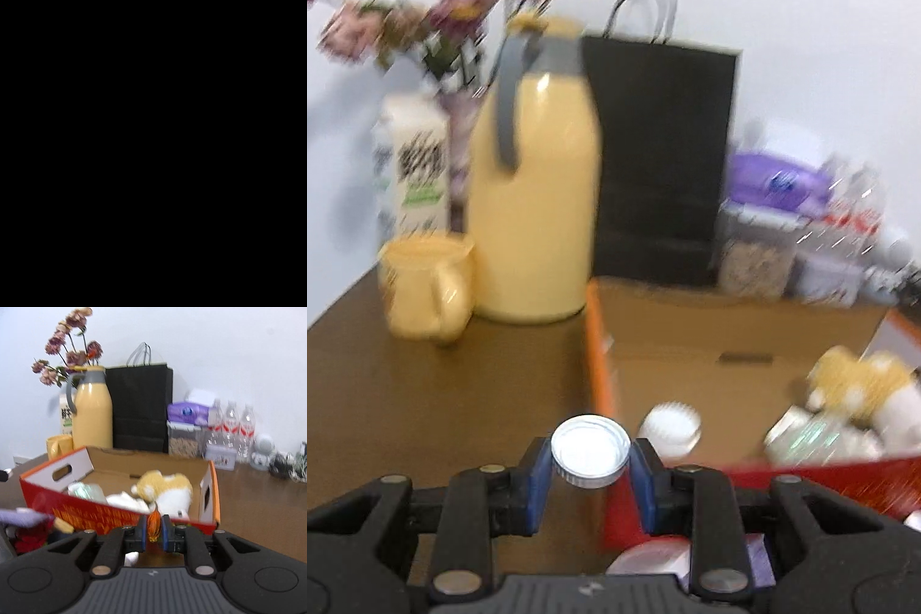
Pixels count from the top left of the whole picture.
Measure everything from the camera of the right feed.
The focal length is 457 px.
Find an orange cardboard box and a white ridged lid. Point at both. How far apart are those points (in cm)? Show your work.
Orange cardboard box: at (599, 369), depth ≈ 26.2 cm
White ridged lid: at (672, 428), depth ≈ 30.7 cm
Offset across the image ≈ 6.7 cm
Depth offset = 30.7 − 26.2 = 4.5 cm
Straight-line distance = √(offset across the image² + depth offset²) = √(6.7² + 4.5²) = 8.1 cm
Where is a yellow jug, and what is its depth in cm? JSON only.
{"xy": [535, 199], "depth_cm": 41.5}
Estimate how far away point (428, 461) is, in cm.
28.0
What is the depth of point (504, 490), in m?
0.104
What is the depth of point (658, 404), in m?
0.363
